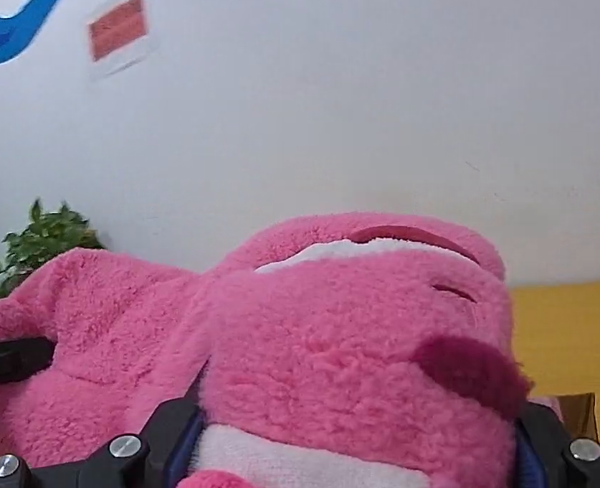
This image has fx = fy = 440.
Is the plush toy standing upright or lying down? Lying down
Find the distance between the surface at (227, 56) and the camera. 922 mm.
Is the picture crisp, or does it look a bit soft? A bit soft and grainy
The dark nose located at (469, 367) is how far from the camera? 74 mm.
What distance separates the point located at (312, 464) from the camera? 69 mm.
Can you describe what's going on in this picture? A fluffy pink plush toy with white patches fills much of the lower part of the view, with black gripper parts at the bottom edge. Behind it is a plain pale wall with a red and white paper near the top left. A green leafy plant is on the left and a yellow surface is on the right.
